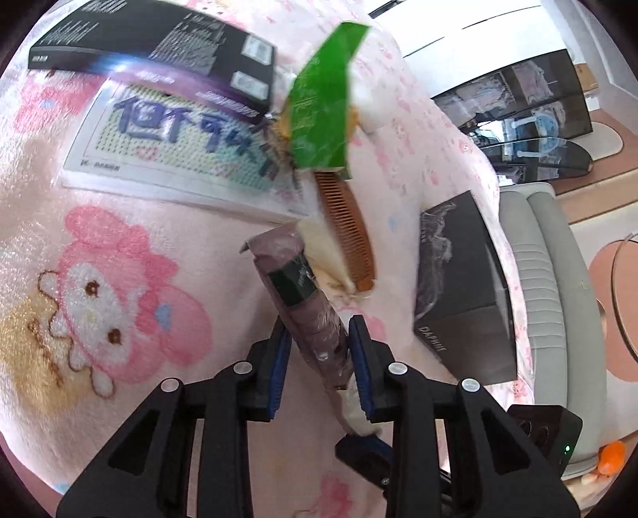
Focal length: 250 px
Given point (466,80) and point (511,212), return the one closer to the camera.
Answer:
point (511,212)
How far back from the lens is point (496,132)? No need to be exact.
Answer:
approximately 142 cm
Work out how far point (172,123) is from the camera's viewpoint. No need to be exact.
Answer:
approximately 10 cm
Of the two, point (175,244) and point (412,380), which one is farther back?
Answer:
point (175,244)
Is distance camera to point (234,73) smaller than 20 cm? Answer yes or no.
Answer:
yes
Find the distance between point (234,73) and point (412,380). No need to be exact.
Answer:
approximately 18 cm
